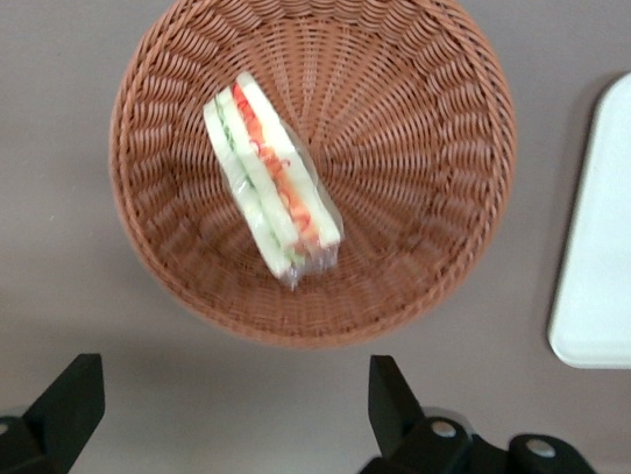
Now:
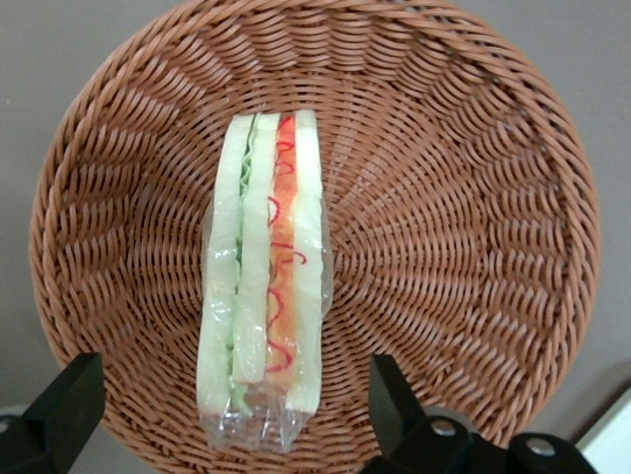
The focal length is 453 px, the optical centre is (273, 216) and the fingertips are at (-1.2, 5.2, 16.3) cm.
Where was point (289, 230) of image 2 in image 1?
[271, 151]
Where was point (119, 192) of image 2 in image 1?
[165, 172]
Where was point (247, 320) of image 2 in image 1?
[274, 214]
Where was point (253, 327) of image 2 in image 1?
[279, 216]
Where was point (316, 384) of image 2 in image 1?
[330, 224]
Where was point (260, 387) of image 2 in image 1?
[300, 243]
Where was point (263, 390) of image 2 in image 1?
[303, 244]
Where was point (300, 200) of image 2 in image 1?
[267, 130]
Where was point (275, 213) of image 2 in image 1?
[257, 147]
